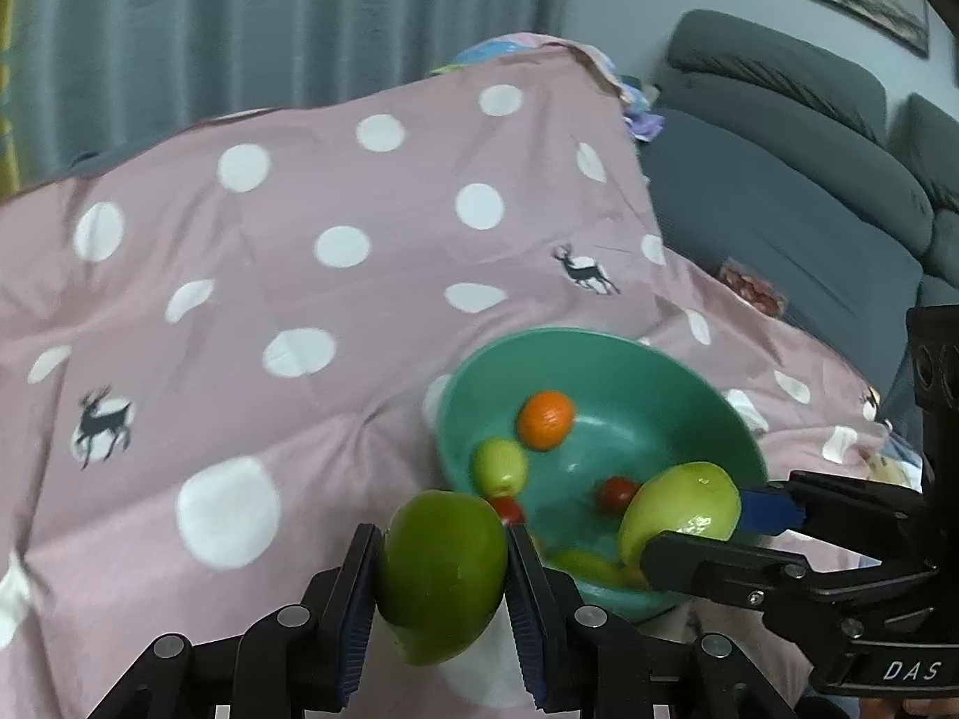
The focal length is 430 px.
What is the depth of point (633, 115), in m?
0.633
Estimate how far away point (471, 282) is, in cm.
48.7
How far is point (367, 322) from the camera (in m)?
0.414
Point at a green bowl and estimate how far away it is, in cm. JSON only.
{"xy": [648, 416], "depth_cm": 30.9}
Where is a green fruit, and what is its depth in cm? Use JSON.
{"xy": [444, 557], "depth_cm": 9.5}
